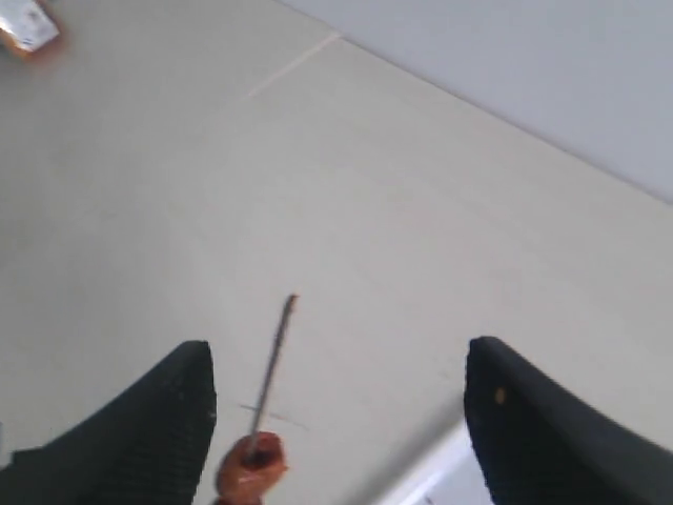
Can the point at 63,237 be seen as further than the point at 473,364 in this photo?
Yes

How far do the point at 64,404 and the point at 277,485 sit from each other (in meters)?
0.220

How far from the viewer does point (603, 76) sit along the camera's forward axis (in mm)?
409

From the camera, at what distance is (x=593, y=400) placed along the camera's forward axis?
1.165ft

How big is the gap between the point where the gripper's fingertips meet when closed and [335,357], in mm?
311

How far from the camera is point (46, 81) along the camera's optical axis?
0.848 metres

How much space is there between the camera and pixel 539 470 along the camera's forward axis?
0.083 m

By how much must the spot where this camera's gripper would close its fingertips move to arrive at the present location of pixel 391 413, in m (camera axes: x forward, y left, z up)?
(0.265, -0.041, -0.100)

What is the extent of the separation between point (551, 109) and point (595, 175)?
7.1cm

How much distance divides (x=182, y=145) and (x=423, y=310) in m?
0.384

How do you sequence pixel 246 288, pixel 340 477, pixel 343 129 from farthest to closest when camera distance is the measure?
1. pixel 343 129
2. pixel 246 288
3. pixel 340 477

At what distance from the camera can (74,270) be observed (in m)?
0.566

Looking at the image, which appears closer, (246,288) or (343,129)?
(246,288)

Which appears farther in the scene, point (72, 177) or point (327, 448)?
point (72, 177)

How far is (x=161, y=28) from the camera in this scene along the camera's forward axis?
0.850m

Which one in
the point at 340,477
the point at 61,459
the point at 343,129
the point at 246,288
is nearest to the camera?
the point at 61,459

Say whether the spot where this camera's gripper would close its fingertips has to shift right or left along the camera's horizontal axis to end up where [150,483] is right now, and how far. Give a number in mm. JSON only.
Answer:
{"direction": "left", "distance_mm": 31}

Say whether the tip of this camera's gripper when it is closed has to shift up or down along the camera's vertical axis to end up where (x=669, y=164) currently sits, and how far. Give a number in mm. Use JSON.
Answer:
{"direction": "up", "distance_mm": 87}

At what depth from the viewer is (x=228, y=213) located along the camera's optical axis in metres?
0.555

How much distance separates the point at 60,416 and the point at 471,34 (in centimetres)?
51.4

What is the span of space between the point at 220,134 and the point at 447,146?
28.2 centimetres

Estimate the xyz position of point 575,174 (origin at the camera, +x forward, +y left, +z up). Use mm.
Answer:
(466, -215, 52)

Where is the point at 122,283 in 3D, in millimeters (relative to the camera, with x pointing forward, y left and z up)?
(536, 217, -52)

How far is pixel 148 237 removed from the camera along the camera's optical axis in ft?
1.858

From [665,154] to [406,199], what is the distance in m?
0.211

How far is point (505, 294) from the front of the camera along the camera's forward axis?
416 mm

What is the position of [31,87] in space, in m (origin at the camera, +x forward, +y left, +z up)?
(0.851, 0.492, 0.235)
